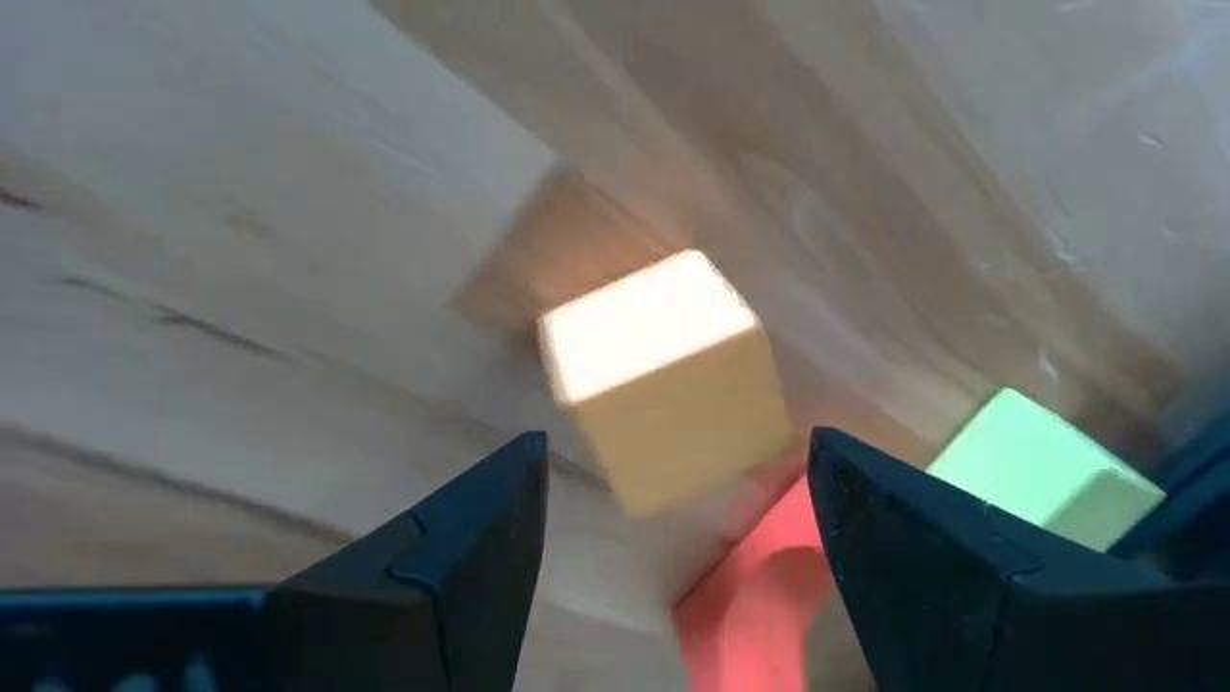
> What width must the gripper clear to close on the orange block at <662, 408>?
Approx. 3.1 centimetres
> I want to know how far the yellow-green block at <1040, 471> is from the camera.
Approx. 14.4 centimetres
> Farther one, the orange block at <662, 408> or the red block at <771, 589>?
The red block
